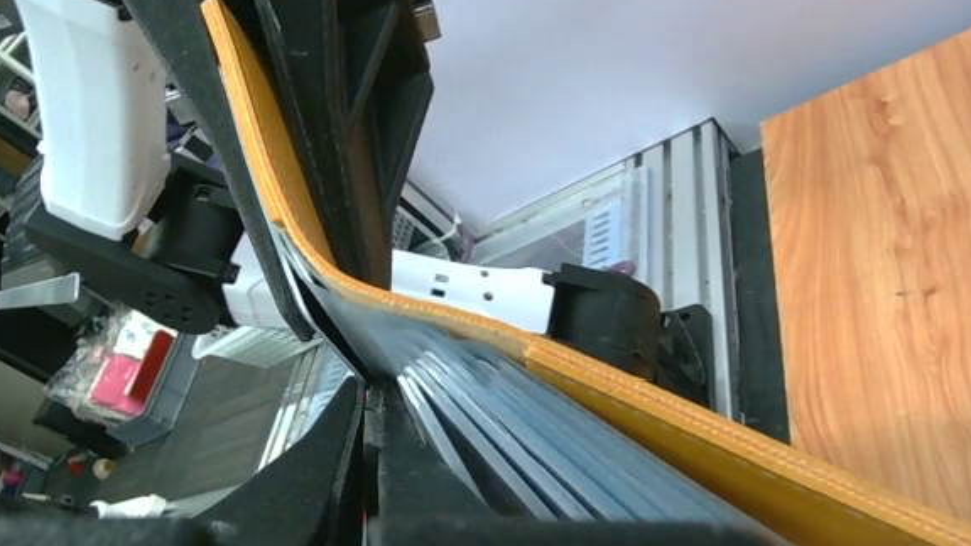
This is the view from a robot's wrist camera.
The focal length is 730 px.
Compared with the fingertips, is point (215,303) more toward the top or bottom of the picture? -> top
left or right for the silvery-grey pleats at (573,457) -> right
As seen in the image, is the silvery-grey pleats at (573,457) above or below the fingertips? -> below
